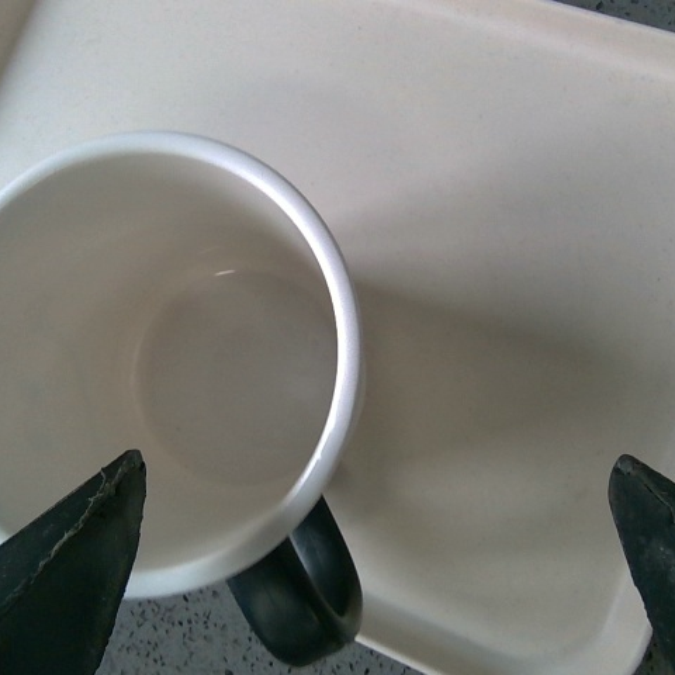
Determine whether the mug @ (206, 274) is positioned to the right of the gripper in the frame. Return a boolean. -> False
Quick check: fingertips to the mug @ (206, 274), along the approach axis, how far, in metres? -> 0.108 metres
